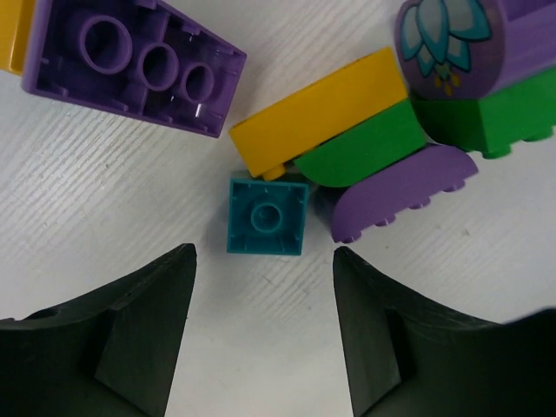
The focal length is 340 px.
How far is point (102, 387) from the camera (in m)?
0.073
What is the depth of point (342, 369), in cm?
19.2
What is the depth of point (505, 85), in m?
0.103
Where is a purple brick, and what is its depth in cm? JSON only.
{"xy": [132, 58], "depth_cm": 9.2}
